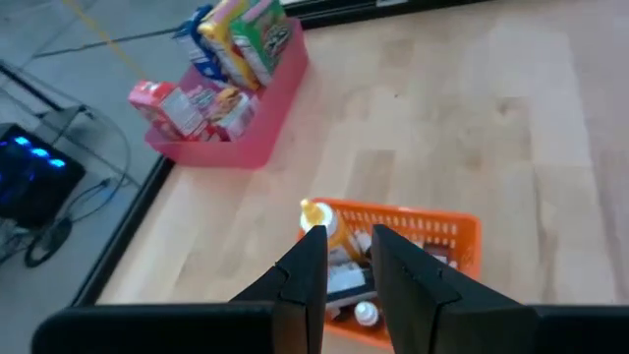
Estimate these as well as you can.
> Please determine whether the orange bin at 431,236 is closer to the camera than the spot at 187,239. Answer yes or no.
yes
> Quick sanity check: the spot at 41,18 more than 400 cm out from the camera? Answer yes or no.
yes
